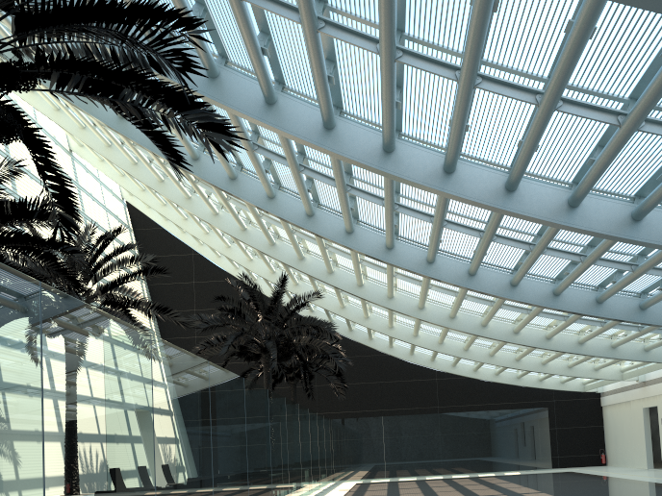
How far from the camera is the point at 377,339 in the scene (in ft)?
120

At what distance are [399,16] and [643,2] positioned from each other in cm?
352

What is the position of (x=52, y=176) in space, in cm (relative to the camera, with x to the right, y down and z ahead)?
(-289, -71, 919)

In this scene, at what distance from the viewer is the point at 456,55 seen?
9990 mm

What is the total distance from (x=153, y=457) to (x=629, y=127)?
20.8 feet

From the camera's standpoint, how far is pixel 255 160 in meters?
16.8

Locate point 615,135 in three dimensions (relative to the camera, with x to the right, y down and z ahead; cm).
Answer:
(331, -131, 988)

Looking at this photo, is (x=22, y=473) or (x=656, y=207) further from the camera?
(x=656, y=207)

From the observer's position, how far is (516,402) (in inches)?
1415

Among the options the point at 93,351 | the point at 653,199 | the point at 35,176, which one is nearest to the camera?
the point at 93,351

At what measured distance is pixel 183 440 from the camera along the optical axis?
10.1 meters

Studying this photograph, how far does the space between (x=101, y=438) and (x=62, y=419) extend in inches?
34.4

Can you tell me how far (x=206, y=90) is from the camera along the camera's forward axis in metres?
13.2

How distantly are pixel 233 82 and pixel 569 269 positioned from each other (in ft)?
25.5

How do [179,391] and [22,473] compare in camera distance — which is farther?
[179,391]

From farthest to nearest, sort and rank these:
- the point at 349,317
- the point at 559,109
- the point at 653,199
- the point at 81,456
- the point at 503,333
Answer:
the point at 349,317, the point at 503,333, the point at 653,199, the point at 559,109, the point at 81,456

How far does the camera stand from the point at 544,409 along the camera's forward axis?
3452cm

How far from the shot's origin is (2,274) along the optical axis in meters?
5.78

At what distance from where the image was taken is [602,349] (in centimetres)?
2381

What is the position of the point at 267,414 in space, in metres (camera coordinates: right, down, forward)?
(-1.31, 3.42, 17.10)

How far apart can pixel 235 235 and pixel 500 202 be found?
13924 mm

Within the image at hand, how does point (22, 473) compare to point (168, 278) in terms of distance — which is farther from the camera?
point (168, 278)

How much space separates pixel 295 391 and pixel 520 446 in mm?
9744
